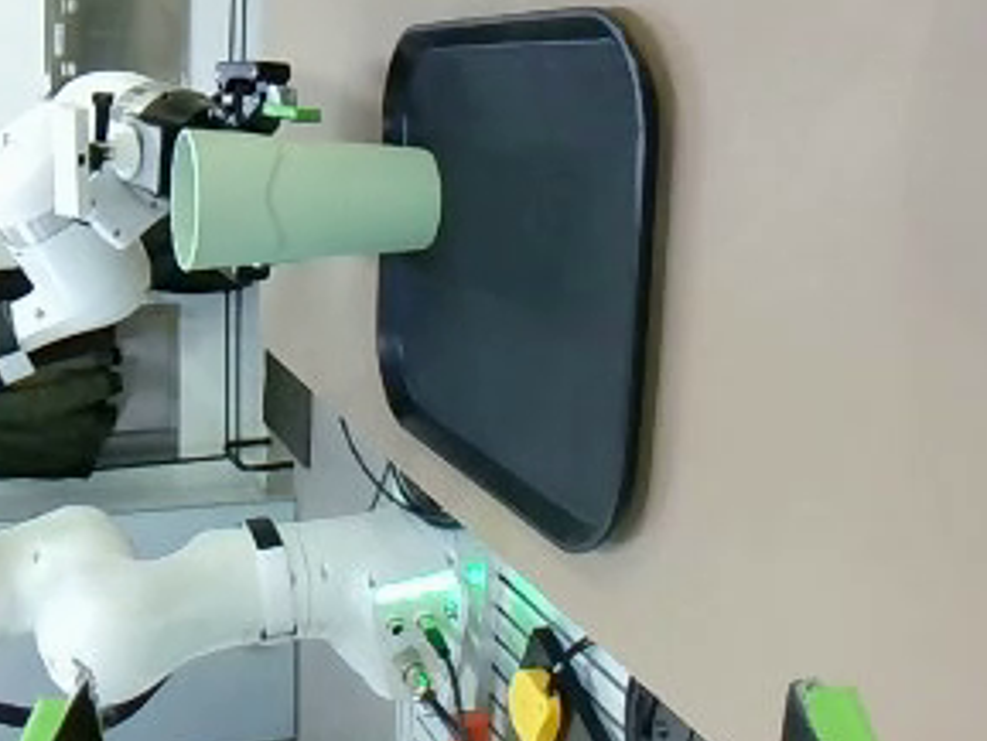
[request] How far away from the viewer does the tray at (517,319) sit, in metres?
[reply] ~0.677 meters
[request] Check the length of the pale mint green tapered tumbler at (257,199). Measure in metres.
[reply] ~0.165 meters
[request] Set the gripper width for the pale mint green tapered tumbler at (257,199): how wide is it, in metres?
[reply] ~0.070 meters
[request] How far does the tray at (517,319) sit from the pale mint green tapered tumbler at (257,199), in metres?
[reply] ~0.170 meters
